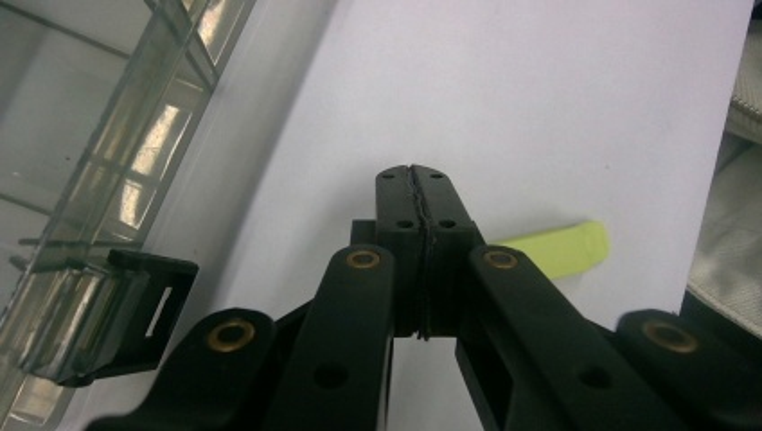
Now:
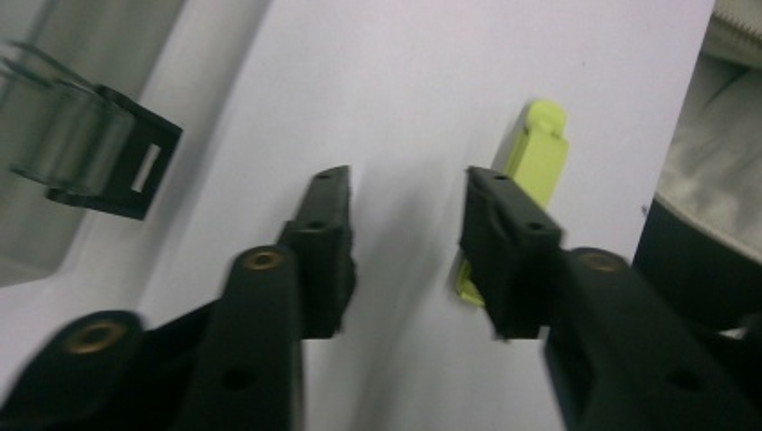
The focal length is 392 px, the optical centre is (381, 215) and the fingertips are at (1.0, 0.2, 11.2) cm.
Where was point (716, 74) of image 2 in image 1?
[726, 148]
